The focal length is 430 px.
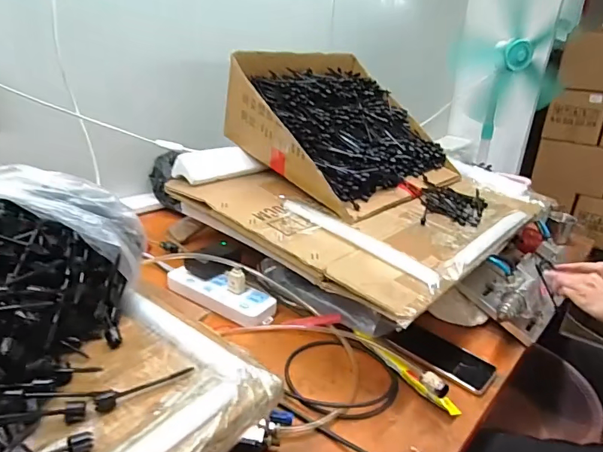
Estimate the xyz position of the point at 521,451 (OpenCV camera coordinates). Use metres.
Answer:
(0.401, 0.410, 0.764)

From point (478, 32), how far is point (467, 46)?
8.4cm

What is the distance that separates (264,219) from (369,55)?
6.089ft

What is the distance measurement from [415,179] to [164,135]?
2.000ft

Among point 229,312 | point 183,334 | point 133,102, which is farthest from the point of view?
point 133,102

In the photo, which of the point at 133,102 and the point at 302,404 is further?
the point at 133,102

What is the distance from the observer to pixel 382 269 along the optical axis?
66.3cm

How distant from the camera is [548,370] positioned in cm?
95.1

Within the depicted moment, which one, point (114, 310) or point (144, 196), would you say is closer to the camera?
point (114, 310)

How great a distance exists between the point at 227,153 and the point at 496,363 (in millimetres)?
658

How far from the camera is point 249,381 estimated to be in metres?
0.42

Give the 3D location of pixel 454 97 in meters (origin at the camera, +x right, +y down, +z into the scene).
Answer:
(0.862, -0.721, 2.365)

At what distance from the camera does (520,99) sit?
2095mm

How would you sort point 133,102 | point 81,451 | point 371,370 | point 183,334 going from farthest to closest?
point 133,102 → point 371,370 → point 183,334 → point 81,451

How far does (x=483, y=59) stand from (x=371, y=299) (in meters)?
2.11

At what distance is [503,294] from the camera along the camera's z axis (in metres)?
0.73

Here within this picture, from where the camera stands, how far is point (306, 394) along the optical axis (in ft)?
1.92

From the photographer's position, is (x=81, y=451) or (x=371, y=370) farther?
(x=371, y=370)

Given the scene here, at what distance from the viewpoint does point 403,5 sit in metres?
2.21

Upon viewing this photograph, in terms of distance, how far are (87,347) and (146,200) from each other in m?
0.69

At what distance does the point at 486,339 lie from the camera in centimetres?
73.1

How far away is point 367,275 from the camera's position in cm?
64.3

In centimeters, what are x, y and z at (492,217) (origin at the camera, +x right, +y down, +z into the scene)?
(38.8, -1.7, 85.0)
